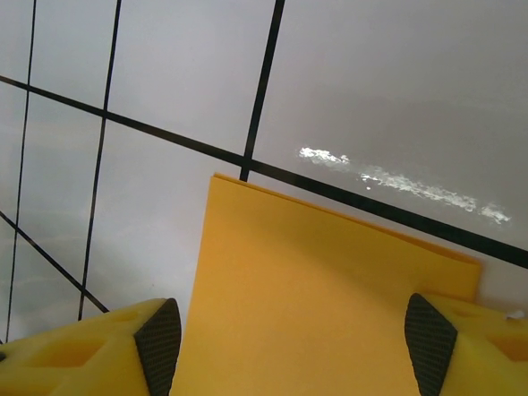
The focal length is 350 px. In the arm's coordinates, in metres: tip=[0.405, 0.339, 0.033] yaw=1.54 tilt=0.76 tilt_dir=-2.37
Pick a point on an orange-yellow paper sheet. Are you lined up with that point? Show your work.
Orange-yellow paper sheet: pixel (305, 286)
Going straight down, the gripper lands at: (328, 298)
Gap right in the image ≈ -0.008 m
Gap up in the image ≈ 0.003 m
Image right, in the arm's axes = (cos(yaw), sin(yaw)) = (cos(1.54), sin(1.54)) = (0.031, 1.000)
Image up, in the arm's axes = (-sin(yaw), cos(yaw)) = (-1.000, 0.031)
Move = gap right * image right + gap up * image up = -0.008 * (0.031, 1.000) + 0.003 * (-1.000, 0.031) = (-0.003, -0.008) m
Goal = tip + move = (0.405, 0.339) + (-0.003, -0.008) = (0.402, 0.331) m
Length of the move = sqrt((-0.003)^2 + (-0.008)^2) = 0.009 m
Lined up (within 0.02 m)? 0.009 < 0.02, so yes
